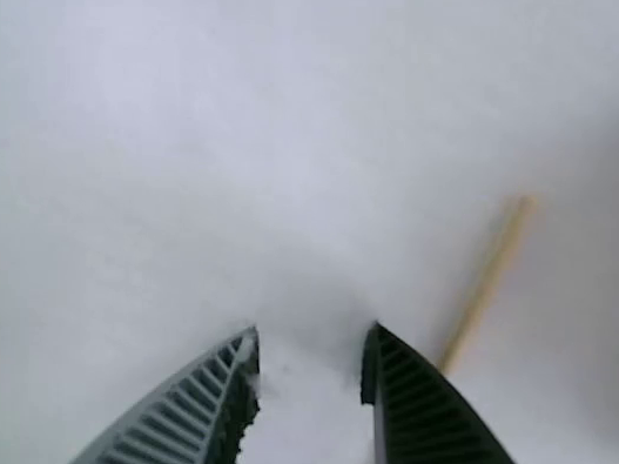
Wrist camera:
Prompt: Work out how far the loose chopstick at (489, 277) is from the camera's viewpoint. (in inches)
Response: The loose chopstick at (489, 277) sits about 5.4 inches away.

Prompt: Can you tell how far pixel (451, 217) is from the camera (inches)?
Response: Its depth is about 5.3 inches.

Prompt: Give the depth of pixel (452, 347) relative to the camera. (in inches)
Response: I'd say 5.7 inches.

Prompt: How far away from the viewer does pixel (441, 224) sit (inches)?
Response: 5.3 inches from the camera.

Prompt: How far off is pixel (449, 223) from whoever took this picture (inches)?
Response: It's about 5.3 inches away.

